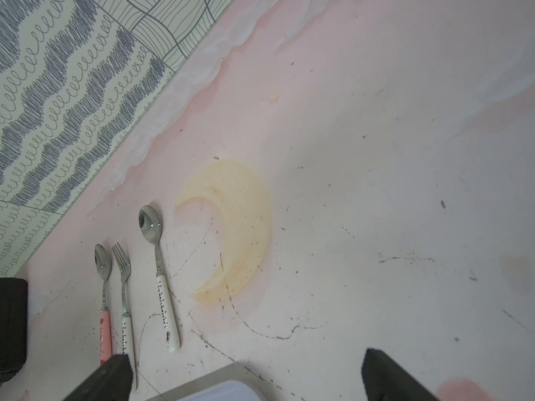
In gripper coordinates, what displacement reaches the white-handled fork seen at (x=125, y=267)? Left by 17.4 centimetres, down by 13.2 centimetres, forward by 23.7 centimetres
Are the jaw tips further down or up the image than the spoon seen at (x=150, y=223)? Down
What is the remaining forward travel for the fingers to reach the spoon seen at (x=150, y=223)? 23.3 centimetres
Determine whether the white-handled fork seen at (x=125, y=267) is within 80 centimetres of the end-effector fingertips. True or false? True
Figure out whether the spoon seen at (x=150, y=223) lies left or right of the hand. Left
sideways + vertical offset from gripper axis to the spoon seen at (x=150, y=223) Left by 12.5 centimetres, down by 6.3 centimetres
